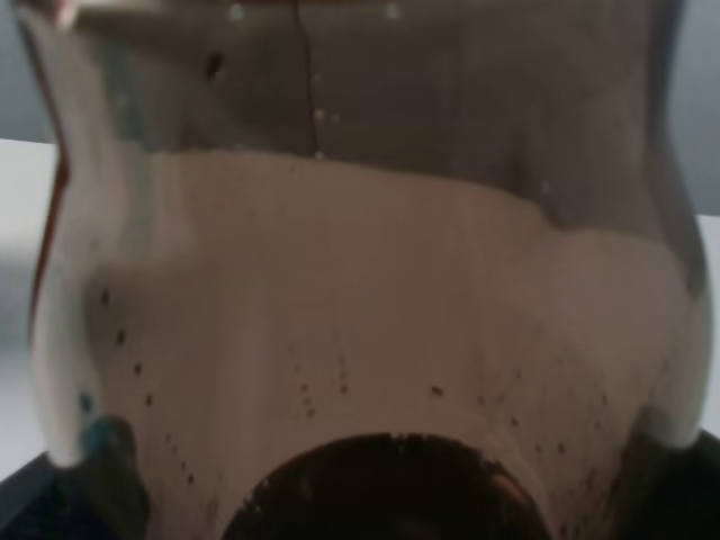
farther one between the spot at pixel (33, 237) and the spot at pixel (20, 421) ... the spot at pixel (33, 237)
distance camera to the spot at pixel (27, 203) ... 36.6 centimetres
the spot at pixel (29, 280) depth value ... 32.0 centimetres
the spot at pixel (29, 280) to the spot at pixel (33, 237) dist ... 3.3 centimetres
